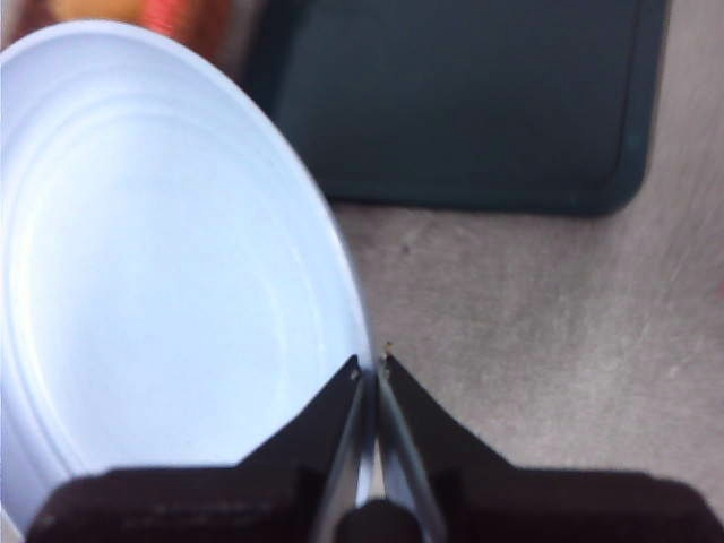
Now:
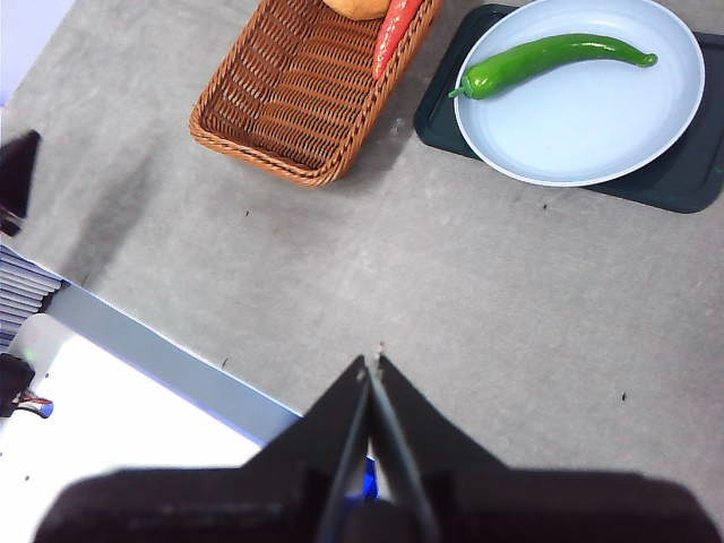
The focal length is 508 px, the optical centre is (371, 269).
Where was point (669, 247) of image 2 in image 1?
[588, 276]
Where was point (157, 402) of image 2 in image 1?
out of view
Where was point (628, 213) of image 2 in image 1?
[519, 235]
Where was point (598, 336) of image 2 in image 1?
[517, 441]
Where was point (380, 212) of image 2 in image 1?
hidden
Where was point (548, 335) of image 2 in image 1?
hidden
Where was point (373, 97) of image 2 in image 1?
hidden
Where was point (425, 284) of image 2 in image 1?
hidden
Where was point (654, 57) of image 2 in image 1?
out of view
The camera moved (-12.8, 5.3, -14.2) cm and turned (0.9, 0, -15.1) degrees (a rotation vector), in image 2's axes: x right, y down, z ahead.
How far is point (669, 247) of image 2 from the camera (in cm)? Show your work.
In image 1: (588, 276)
Lens distortion: small
Corrected for the turn = (588, 276) rotated by (-0.9, 0, 15.1) degrees = (578, 340)
Parallax in y = 340 - 247 = 93 px
Pixels from centre = 340 - 269 = 71 px
Depth = (focal length · move down - pixels from centre · move ahead) / parallax = (508 · 5.3 - 71 · (-14.2)) / 93 = (2692.4 - (-1008.2)) / 93 = 3700.6 / 93 = 39.8 cm
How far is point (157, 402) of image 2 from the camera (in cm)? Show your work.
In image 1: out of view, so can't triangulate
Estimated depth ≈ 59.2 cm
